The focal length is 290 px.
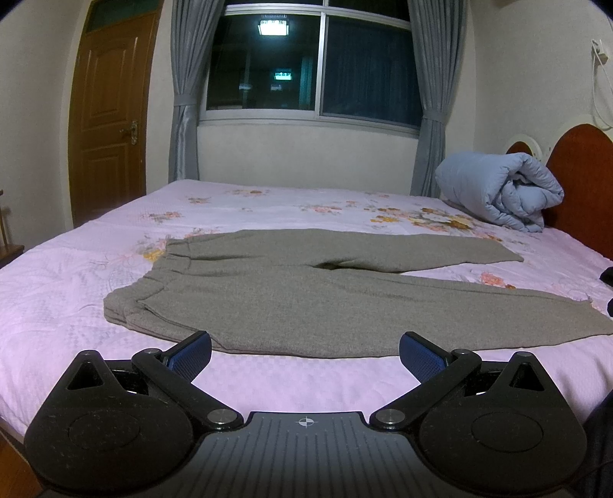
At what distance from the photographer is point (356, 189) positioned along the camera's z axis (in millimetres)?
1925

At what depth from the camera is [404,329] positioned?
0.326m

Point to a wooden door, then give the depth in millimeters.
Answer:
(111, 111), 1536 millimeters

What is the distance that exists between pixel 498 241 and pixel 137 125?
2.220 meters

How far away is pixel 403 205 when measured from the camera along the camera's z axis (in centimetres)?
114.7

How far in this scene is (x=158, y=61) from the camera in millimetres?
1443

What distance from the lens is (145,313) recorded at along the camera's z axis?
29.9cm

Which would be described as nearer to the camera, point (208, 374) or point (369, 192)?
point (208, 374)

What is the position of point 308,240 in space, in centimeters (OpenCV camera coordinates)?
(0.3, -4.8, 55.7)

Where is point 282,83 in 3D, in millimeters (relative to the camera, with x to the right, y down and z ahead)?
(-172, -1263, 1697)

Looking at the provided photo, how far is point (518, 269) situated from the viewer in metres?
0.543

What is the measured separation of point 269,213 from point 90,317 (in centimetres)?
61.1

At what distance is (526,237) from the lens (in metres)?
0.880

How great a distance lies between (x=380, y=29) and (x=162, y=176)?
1.934 meters

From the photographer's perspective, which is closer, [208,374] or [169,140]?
[208,374]

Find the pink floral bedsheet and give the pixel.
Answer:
(58,291)

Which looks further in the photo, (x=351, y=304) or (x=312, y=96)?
(x=312, y=96)

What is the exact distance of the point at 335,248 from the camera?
1.698 feet

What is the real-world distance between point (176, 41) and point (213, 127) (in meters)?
0.718
